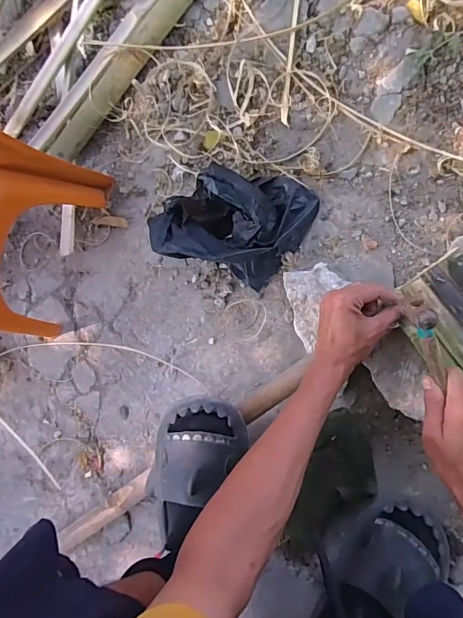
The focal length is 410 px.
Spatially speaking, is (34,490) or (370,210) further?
(34,490)

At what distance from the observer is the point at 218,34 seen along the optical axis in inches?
26.27

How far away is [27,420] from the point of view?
74.9 centimetres

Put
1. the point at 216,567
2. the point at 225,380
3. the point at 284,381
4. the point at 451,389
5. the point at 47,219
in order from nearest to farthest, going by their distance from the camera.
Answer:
the point at 216,567, the point at 451,389, the point at 284,381, the point at 225,380, the point at 47,219

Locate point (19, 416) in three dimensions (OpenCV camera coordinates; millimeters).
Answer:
(-391, 199, 756)

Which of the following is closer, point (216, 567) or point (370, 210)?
point (216, 567)

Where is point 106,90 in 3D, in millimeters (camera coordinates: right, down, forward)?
(-207, -360, 676)

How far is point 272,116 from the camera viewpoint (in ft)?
2.155

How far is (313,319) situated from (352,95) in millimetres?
357

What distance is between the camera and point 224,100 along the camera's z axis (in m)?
0.658

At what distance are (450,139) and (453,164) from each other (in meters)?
0.040

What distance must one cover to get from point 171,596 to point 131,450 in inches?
14.98

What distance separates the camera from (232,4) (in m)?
0.640

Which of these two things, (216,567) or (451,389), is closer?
(216,567)

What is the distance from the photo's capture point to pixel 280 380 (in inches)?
23.66

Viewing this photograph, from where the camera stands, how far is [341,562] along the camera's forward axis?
582 mm

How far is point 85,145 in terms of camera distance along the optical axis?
73.5cm

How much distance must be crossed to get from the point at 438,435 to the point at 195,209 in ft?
1.498

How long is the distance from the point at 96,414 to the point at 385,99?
2.266ft

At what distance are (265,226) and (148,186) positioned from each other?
9.65 inches

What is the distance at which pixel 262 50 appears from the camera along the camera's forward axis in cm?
65.0

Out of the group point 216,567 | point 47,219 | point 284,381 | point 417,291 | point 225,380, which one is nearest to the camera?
point 216,567

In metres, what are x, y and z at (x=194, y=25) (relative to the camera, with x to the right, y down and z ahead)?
(-0.061, -0.468, 0.675)
